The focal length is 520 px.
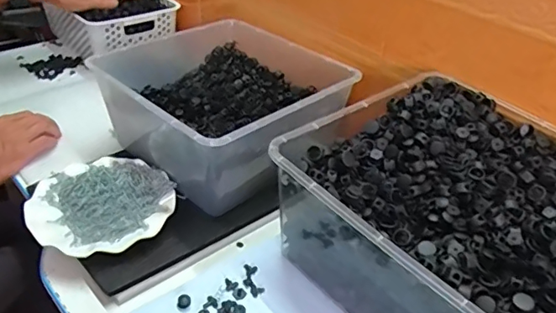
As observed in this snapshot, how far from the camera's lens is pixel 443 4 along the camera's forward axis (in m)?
0.638

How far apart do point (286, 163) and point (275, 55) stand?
44.7cm

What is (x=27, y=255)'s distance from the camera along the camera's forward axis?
0.799 meters

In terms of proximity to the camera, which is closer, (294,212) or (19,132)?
(294,212)

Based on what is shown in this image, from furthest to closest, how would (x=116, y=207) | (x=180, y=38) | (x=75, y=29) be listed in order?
1. (x=75, y=29)
2. (x=180, y=38)
3. (x=116, y=207)

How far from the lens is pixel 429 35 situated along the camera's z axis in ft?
2.240

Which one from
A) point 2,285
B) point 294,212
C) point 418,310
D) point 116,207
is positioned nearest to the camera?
point 418,310

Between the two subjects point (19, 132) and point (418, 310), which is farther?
point (19, 132)

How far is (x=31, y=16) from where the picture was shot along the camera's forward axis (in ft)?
3.137

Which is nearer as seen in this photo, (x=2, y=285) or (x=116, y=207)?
(x=116, y=207)

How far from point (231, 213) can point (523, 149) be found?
14.46 inches

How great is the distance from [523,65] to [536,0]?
0.244 ft

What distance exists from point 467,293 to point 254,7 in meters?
0.956

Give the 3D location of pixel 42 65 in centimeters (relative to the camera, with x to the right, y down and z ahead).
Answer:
(-48.5, -18.7, 106.3)

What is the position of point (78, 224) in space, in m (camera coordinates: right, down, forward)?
(-0.254, 0.087, 0.654)

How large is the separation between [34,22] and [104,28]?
13.2 centimetres

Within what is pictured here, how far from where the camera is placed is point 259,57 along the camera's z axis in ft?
2.999

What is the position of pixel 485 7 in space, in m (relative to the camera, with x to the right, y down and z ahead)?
(0.235, -0.170, 0.599)

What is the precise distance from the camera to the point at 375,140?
57.6cm

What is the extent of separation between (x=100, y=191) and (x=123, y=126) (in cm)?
19.0

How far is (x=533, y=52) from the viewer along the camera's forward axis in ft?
1.886

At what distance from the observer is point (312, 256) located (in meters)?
0.564

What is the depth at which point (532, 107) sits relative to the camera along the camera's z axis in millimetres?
608
